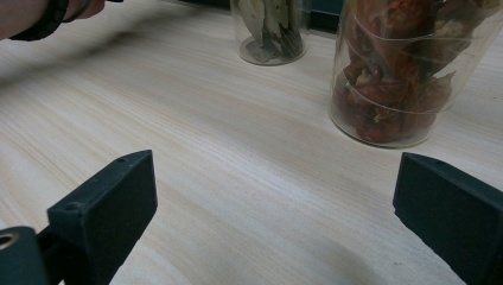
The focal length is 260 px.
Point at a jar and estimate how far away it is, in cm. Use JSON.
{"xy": [271, 20], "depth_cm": 19.4}
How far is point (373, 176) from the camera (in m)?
0.139
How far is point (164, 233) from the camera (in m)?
0.128
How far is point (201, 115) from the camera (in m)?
0.184
